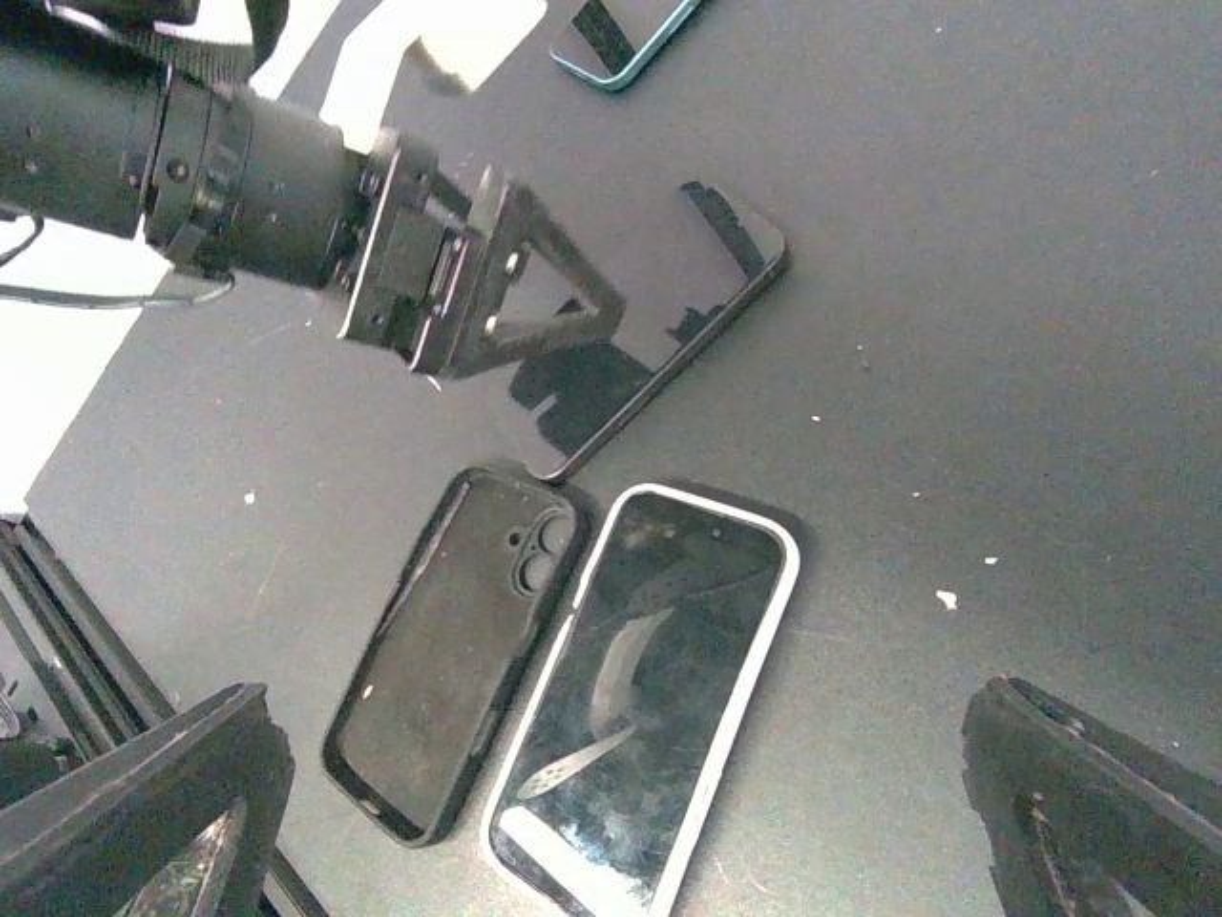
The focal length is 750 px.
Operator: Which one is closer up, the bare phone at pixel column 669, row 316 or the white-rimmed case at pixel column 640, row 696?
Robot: the white-rimmed case
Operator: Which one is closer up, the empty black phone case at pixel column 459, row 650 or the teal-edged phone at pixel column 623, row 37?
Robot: the empty black phone case
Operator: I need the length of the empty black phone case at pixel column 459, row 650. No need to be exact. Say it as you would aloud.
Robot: six inches
